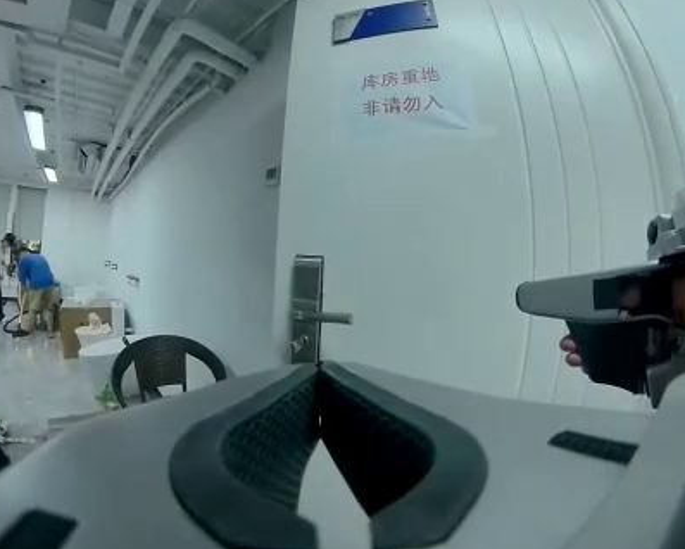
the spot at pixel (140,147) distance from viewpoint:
2183 mm
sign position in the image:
(402,95)
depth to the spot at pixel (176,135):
1810 mm
